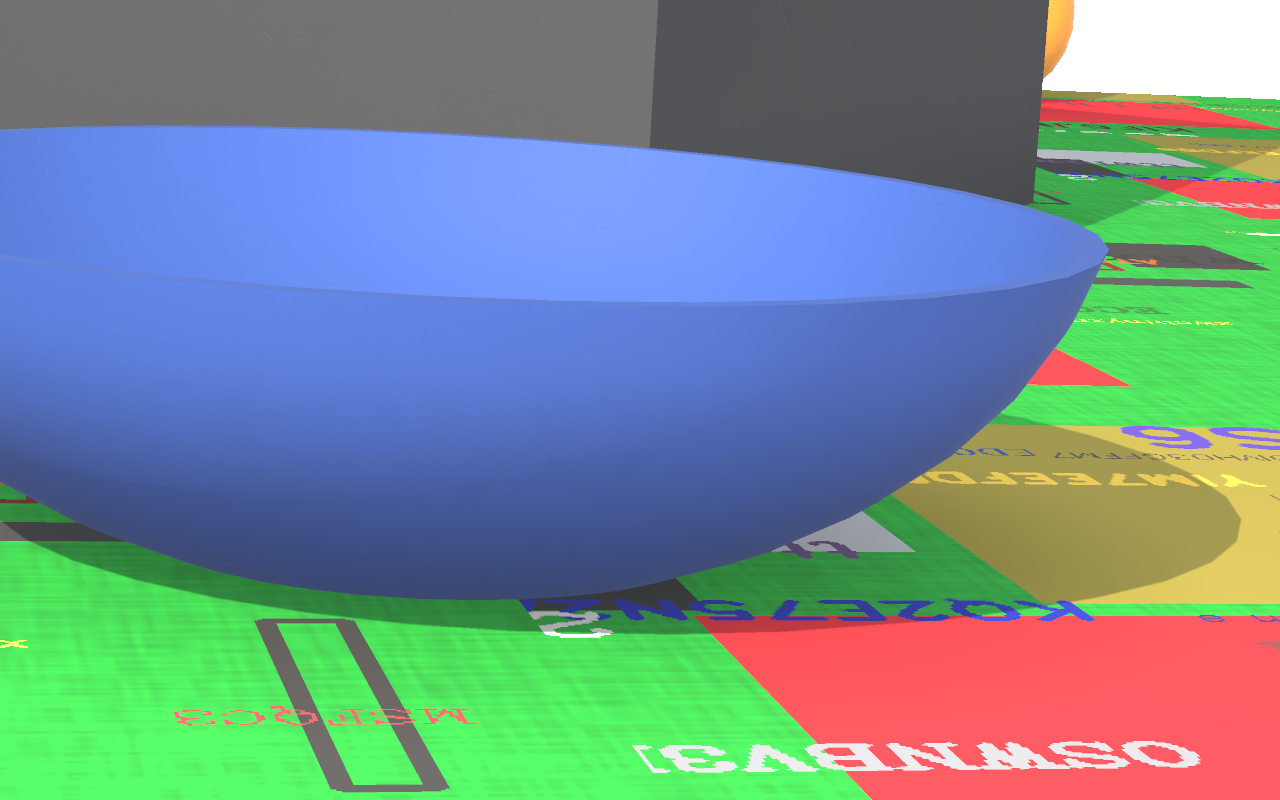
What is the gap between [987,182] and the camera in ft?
2.810

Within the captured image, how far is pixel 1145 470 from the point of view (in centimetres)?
53.5

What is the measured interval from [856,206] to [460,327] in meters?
0.159

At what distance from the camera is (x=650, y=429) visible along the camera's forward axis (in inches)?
14.93

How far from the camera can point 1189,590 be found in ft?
1.483

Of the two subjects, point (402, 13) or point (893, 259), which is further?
point (402, 13)

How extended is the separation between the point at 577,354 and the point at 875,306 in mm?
37

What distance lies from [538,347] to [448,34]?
0.273 metres

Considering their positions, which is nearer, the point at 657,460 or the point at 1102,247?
the point at 657,460

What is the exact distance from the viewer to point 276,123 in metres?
0.649

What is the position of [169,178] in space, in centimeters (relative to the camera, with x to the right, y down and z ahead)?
(-7.4, -3.5, 52.4)

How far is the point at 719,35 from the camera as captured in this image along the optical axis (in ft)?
2.134

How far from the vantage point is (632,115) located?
0.622 meters

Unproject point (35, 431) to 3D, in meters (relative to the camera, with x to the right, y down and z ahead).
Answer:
(-0.072, 0.004, 0.393)

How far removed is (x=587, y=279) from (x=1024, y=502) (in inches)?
3.13

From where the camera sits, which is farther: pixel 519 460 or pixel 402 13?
pixel 402 13

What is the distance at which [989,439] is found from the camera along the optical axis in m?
0.554
